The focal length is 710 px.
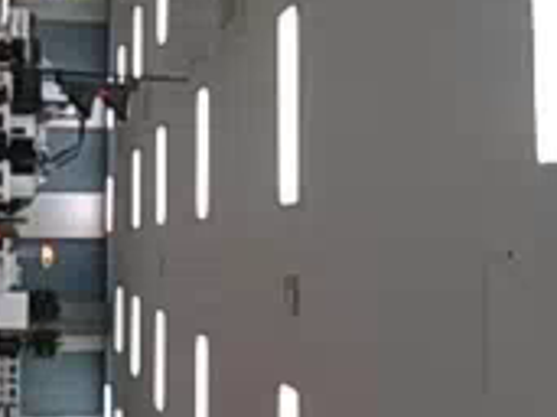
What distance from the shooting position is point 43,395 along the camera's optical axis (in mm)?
12248

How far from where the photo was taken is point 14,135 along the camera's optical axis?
951.9cm

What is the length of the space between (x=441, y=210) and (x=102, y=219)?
9930 millimetres

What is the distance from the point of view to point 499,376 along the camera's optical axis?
2.67 meters

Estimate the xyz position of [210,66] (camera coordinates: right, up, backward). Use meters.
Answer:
(-0.682, 1.384, -6.901)

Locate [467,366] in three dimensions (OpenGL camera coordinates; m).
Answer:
(0.685, -0.594, -2.848)

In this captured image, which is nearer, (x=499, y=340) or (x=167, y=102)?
(x=499, y=340)

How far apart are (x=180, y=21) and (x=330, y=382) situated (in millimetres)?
5229

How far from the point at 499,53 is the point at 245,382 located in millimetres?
3537

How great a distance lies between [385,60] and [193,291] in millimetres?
4326

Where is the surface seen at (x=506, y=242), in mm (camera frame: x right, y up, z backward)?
(763, -118, -2647)

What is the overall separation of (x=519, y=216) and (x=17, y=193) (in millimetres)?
8408

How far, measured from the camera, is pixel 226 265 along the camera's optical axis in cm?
615.3

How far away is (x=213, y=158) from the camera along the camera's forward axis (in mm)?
6665

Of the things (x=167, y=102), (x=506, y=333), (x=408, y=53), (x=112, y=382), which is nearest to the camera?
(x=506, y=333)

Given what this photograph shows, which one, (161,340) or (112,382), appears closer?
(161,340)

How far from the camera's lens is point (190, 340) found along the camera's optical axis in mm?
7345

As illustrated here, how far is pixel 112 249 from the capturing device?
12129 mm

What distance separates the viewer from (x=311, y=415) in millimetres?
4297

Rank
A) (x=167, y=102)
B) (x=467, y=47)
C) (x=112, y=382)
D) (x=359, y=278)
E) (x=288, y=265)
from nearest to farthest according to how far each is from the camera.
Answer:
1. (x=467, y=47)
2. (x=359, y=278)
3. (x=288, y=265)
4. (x=167, y=102)
5. (x=112, y=382)

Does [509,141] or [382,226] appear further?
[382,226]

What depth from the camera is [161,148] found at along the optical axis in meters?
8.96

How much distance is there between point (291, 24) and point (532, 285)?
2.72 metres
